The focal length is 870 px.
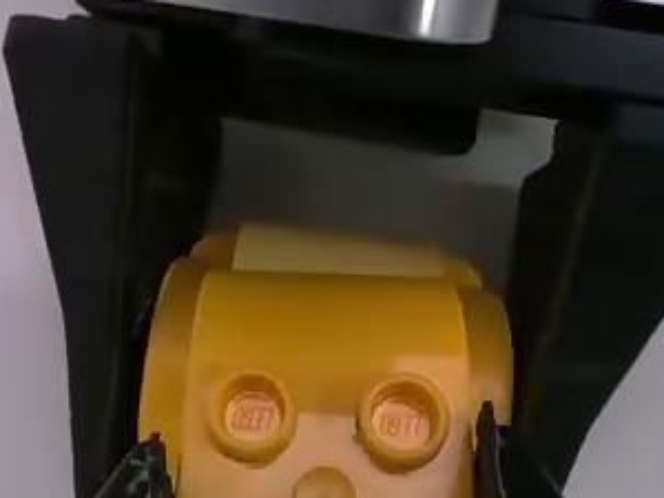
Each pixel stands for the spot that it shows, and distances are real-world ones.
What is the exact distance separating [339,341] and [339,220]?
0.270ft

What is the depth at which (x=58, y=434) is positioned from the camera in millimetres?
155

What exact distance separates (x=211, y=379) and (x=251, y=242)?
0.101 ft

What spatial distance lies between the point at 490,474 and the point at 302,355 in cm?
2.4

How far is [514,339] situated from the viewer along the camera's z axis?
5.25 inches

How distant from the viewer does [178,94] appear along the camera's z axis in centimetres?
13.2

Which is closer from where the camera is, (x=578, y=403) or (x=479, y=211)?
(x=578, y=403)

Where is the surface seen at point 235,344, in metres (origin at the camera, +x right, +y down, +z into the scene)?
(-0.011, 0.010, 0.096)

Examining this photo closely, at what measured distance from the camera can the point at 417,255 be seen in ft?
0.406

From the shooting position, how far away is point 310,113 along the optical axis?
16.9 centimetres

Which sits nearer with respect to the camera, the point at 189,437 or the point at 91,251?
the point at 189,437

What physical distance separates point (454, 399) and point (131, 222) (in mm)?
52

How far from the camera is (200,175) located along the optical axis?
6.33 inches

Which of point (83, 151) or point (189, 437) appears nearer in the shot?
point (189, 437)

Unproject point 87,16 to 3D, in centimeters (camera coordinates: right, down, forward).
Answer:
(-3.3, -3.2, 11.4)

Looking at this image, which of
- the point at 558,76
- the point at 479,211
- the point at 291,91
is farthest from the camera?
the point at 479,211

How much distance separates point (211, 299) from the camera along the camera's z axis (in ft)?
0.330

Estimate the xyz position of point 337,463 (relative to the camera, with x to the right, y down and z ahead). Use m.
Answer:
(0.000, 0.022, 0.091)

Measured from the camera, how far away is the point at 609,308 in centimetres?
12.0

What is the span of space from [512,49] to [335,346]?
46 mm

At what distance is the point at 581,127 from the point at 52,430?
0.104 metres

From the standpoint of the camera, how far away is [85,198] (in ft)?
0.390

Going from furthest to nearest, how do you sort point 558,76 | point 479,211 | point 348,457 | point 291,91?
point 479,211
point 291,91
point 558,76
point 348,457
